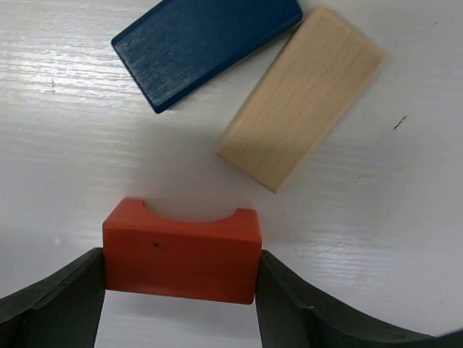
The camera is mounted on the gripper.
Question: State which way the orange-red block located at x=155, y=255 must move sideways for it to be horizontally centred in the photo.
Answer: right

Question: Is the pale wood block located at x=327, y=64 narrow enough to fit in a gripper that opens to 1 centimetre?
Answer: no

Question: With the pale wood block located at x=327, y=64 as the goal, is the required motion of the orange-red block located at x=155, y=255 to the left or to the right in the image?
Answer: right

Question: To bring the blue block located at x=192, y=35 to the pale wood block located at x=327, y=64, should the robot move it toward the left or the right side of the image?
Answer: right

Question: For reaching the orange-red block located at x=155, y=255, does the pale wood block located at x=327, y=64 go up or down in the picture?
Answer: down

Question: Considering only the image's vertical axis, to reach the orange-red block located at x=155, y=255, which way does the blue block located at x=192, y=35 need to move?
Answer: down

